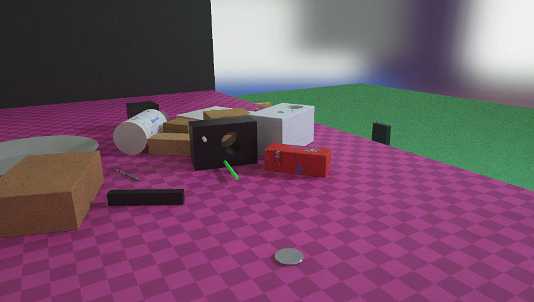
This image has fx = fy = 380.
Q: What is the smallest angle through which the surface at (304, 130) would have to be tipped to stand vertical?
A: ~0 degrees
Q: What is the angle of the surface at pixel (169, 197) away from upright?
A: ~0 degrees
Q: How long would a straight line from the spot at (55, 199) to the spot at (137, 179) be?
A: ~5.5 inches
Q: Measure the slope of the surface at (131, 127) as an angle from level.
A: ~90 degrees
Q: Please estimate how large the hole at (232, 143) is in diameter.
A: ~1.3 inches
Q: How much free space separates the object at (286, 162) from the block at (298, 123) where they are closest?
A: ~0.8 inches
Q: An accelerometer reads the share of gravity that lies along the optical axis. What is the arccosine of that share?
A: ~72 degrees
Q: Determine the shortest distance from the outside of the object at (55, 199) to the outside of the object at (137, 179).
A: ~1.1 inches
